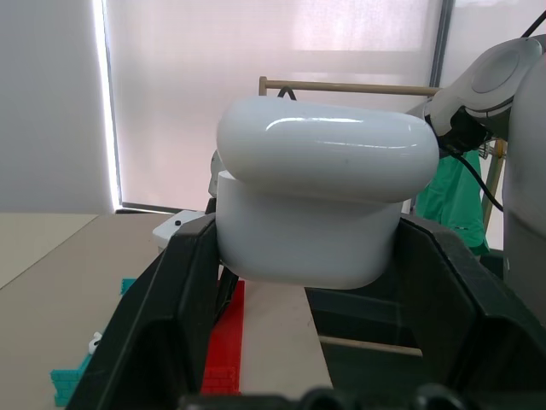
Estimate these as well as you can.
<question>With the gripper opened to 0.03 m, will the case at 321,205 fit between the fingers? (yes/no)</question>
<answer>No</answer>
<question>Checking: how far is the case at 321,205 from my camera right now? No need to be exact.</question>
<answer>9 cm</answer>
